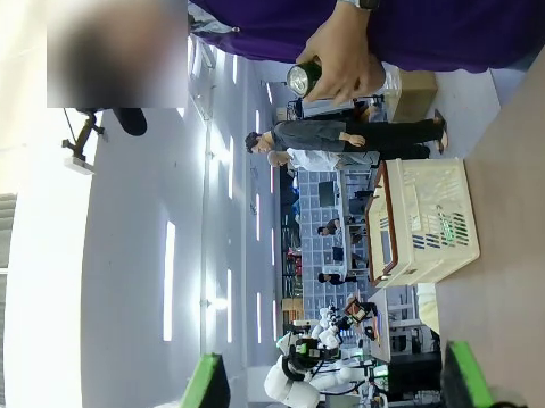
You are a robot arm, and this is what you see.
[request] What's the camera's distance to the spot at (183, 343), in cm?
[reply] 303.1 cm
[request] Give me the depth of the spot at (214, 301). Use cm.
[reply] 364.5 cm
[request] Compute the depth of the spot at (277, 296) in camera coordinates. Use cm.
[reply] 513.5 cm
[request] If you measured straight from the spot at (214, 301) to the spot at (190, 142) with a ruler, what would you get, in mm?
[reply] 1435 mm
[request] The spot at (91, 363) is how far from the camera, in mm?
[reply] 1976 mm
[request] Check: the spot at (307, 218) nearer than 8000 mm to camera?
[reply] yes
